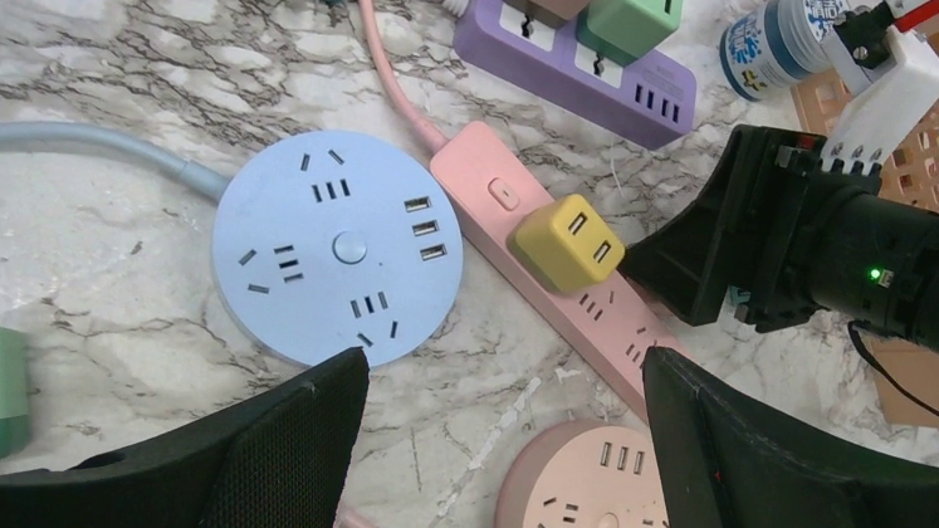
### If the wrist camera were aimed at the pink power strip seen at (602, 318), which way should it pan to aim at the blue round socket hub, left or right?
left

### If you index the photo as a matrix with rows counted from the top, does the pink power strip seen at (602, 318) sit in a later row than the green plug cube seen at (631, 16)?
yes

### Which direction, right or left, would you tug the purple power strip seen at (635, 98) to get it farther from the middle of the image?
right

### From the camera's view, to sweep the blue round socket hub away from the gripper, do you sweep to the right?
no

### If the photo is rotated 90 degrees clockwise, which ends up farther left: the pink power strip seen at (602, 318) or the green plug cube seen at (631, 16)?
the pink power strip

